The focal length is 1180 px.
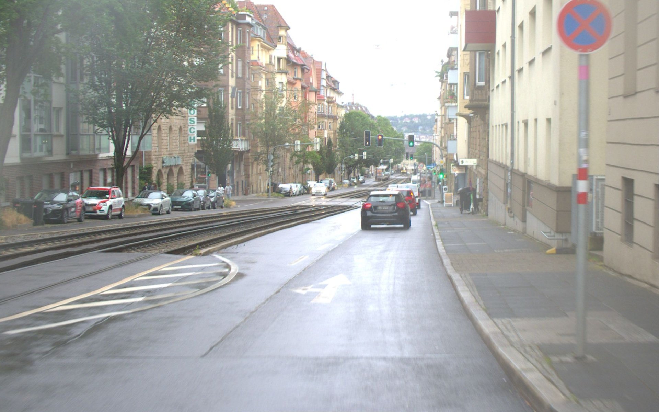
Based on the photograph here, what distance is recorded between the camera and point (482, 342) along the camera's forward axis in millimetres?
10541

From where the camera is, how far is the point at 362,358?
9.82 meters

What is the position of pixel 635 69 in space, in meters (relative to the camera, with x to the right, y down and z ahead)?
(4.48, -1.91, 17.09)

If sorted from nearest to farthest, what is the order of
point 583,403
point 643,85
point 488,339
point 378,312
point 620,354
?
point 583,403 < point 620,354 < point 488,339 < point 378,312 < point 643,85

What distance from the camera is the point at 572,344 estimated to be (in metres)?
9.49

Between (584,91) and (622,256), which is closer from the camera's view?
(622,256)

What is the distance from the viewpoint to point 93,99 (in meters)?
59.8

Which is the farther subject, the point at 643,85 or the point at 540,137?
the point at 540,137

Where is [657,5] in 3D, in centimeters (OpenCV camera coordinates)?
(431, -254, 1535)

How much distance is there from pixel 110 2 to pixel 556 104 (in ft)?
66.6

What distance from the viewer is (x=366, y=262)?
21.5m

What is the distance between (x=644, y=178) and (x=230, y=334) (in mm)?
7535

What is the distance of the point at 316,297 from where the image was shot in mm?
15019

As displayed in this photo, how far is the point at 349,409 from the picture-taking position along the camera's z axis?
768 cm

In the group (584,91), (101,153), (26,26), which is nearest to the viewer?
(584,91)

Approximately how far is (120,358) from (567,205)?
15.2m

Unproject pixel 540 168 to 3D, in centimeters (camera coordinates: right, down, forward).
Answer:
(552, -86, 3046)

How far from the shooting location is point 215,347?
34.1 ft

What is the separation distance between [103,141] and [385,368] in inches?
2419

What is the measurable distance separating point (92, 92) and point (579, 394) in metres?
53.4

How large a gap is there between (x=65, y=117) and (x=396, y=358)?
5677 centimetres

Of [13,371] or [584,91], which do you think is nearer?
[13,371]

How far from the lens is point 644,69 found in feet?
55.8
